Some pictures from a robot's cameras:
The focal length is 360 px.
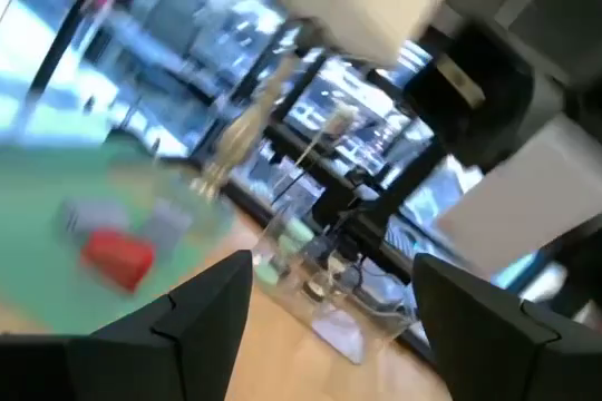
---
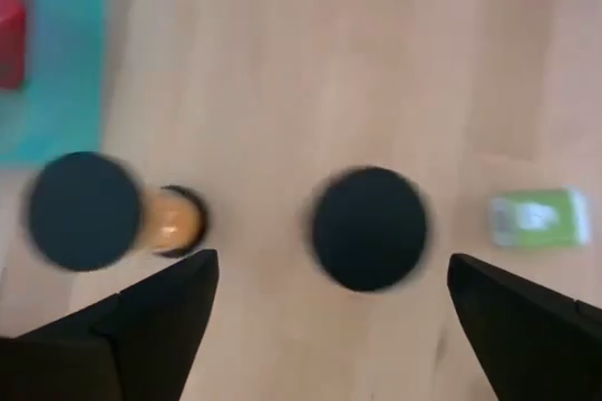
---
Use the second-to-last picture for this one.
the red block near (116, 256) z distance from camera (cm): 31.9
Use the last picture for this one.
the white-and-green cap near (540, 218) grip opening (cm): 3.2
